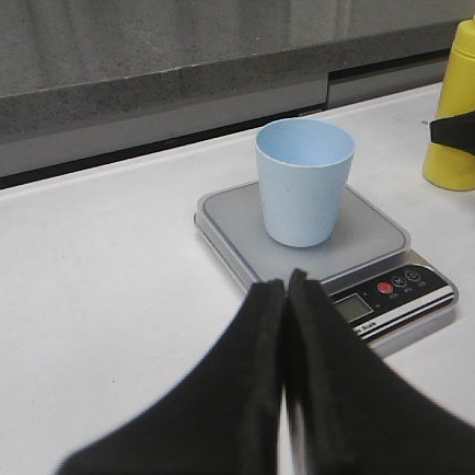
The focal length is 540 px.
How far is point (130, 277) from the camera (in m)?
0.45
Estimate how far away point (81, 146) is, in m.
0.58
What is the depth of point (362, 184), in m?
0.58
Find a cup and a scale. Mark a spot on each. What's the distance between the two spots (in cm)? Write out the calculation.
Cup: pixel (303, 153), depth ≈ 44.4 cm
Scale: pixel (391, 296), depth ≈ 40.9 cm
Gap across the image ≈ 12.9 cm
Depth gap = 44.4 − 40.9 = 3.5 cm
Distance = √(gap across the image² + depth gap²) = √(12.9² + 3.5²) = 13.4 cm
